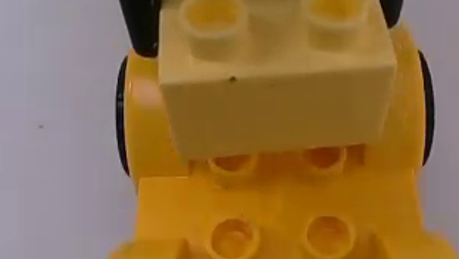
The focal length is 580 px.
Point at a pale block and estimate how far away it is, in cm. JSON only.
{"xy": [277, 46], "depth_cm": 8.3}
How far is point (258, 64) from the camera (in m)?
0.081
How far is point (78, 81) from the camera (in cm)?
14.2
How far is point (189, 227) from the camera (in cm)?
9.8
